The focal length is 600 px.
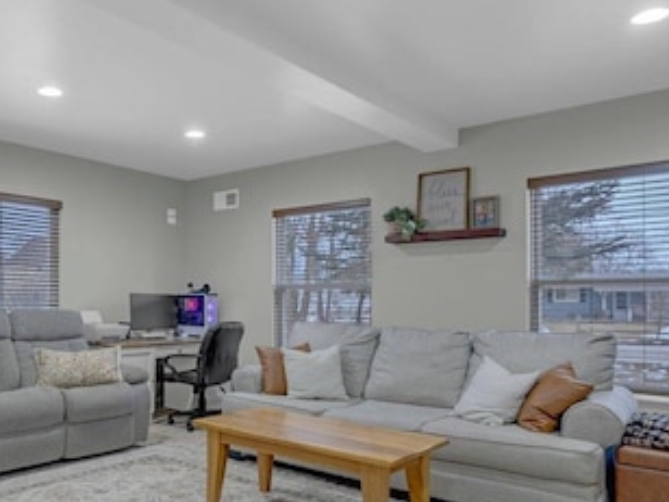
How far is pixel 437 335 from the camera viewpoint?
4390mm

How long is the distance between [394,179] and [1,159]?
343 cm

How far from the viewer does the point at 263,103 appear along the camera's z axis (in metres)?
4.42

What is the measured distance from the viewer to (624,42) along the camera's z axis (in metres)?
3.78

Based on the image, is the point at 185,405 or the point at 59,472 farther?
the point at 185,405

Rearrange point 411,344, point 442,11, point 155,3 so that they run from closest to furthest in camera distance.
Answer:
point 155,3 → point 442,11 → point 411,344

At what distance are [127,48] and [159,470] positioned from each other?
104 inches

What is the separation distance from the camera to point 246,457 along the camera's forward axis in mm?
4286

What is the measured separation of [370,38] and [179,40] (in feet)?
3.55

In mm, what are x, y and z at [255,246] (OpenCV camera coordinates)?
(-867, -33, 6310)

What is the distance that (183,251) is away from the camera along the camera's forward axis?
678 cm

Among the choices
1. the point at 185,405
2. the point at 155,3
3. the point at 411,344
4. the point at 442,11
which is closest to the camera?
the point at 155,3

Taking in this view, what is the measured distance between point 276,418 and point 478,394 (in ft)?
3.96

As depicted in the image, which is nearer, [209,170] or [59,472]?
[59,472]

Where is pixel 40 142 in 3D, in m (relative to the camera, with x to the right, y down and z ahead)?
(-2.61, -0.96, 5.07)

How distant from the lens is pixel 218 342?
5088 mm

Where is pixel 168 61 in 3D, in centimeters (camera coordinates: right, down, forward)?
(-101, -112, 362)

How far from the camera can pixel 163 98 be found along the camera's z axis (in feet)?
13.8

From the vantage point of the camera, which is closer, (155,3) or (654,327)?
(155,3)

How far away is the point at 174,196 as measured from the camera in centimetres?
672

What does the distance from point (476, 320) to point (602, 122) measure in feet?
5.33

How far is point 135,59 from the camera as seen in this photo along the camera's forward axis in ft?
11.7

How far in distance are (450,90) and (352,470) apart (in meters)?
2.71
